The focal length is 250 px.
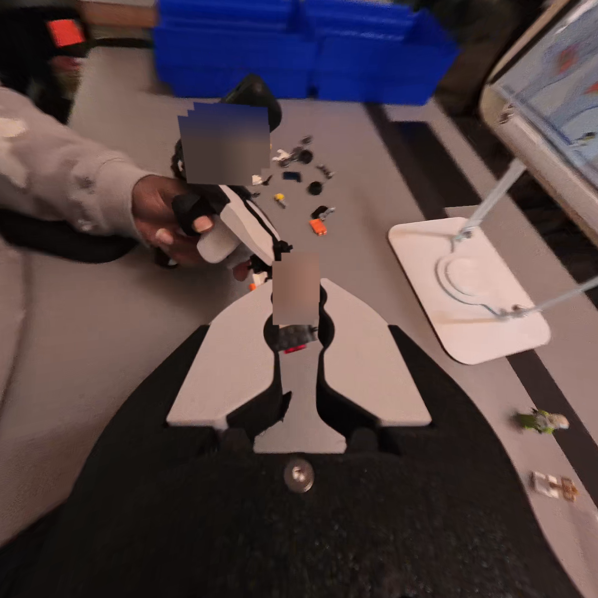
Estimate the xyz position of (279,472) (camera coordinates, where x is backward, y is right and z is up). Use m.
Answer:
(-0.050, -0.004, -0.034)

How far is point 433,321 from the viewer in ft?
1.08

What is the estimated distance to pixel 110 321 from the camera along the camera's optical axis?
282 mm

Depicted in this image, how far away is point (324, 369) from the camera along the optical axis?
0.08m

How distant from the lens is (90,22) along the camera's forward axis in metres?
0.51

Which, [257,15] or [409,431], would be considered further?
[257,15]

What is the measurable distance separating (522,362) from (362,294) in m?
0.22

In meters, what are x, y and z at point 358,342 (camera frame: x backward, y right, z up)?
(-0.087, 0.021, -0.015)

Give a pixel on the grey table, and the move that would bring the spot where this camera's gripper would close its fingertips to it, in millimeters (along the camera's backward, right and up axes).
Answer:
(97, 323), offset (-135, -224, -36)

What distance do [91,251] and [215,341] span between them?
31.8cm

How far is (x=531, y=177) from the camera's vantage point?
1761 millimetres

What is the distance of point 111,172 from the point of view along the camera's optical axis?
255mm

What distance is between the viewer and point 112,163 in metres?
0.26

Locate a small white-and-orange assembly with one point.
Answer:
[258, 279]

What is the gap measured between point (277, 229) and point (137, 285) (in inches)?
7.79

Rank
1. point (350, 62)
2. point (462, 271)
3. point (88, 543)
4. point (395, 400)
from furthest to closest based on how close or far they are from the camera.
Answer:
point (350, 62) > point (462, 271) > point (395, 400) > point (88, 543)

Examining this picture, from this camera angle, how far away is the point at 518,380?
0.31 m

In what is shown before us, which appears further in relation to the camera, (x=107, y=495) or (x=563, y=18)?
(x=563, y=18)

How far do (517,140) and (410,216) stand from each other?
0.588 ft
